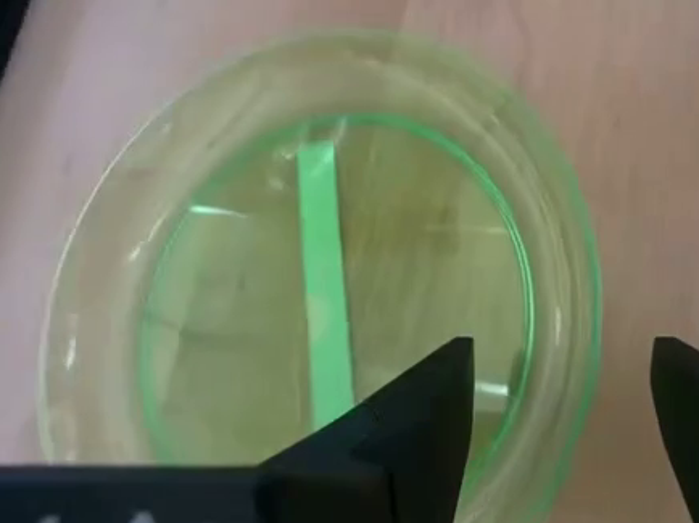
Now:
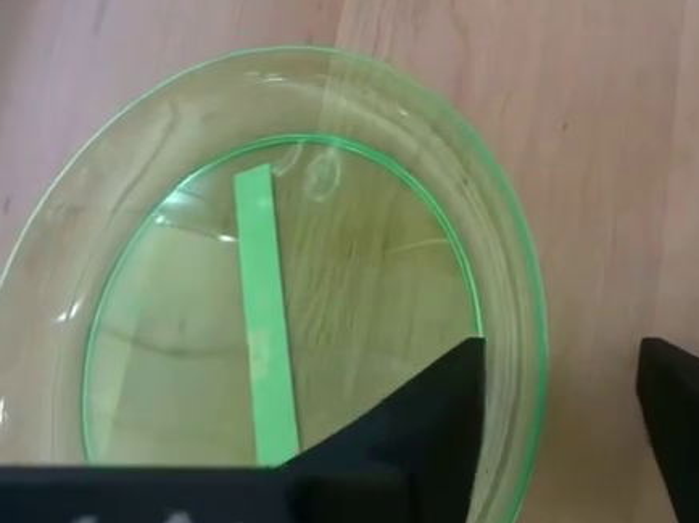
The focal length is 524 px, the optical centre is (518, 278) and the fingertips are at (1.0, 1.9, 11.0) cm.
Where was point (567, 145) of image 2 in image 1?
[620, 138]
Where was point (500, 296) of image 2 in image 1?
[555, 278]
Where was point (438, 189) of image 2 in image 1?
[497, 171]
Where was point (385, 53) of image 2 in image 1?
[451, 43]
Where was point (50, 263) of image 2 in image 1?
[119, 219]
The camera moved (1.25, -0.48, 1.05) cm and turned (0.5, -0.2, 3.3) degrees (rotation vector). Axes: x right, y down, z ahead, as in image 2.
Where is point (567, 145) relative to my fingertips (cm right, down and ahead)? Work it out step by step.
Same point in image 1: (620, 138)
Lens distortion: small
Without the rotation = (620, 138) rotated by (-0.5, 0.2, -3.3) degrees = (614, 137)
Shift in x = 614 − 567 = 47 px
Pixels from centre = 614 − 518 = 96 px
Depth = (focal length × move right − pixels from centre × move ahead) / shift = (524 × 1.25 − 96 × 1.05) / 47 = (655 − 100.8) / 47 = 554.2 / 47 = 11.8 cm
Right of the camera = (x − centre x) × depth / focal length = (567 − 518) × 11.8 / 524 = 1.1 cm
Down from the camera = (y − centre y) × depth / focal length = (145 − 278) × 11.8 / 524 = -3.0 cm
From the fingertips = (right, down, depth) − fingertips = (1.1, -3.0, 11.8) − (1.0, 1.9, 11.0) = (0.1, -4.9, 0.8) cm
If I closed now, would that point be between the fingertips? no
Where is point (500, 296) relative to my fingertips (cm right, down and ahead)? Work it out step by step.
Same point in image 1: (555, 278)
Lens distortion: small
Without the rotation = (555, 278) rotated by (-0.5, 0.2, -3.3) degrees = (557, 280)
Shift in x = 557 − 500 = 57 px
Pixels from centre = 557 − 518 = 39 px
Depth = (focal length × move right − pixels from centre × move ahead) / shift = (524 × 1.25 − 39 × 1.05) / 57 = (655 − 40.95) / 57 = 614.05 / 57 = 10.8 cm
Right of the camera = (x − centre x) × depth / focal length = (500 − 518) × 10.8 / 524 = -0.4 cm
Down from the camera = (y − centre y) × depth / focal length = (296 − 278) × 10.8 / 524 = 0.4 cm
From the fingertips = (right, down, depth) − fingertips = (-0.4, 0.4, 10.8) − (1.0, 1.9, 11.0) = (-1.4, -1.5, -0.2) cm
If I closed now, would that point be between the fingertips? maybe
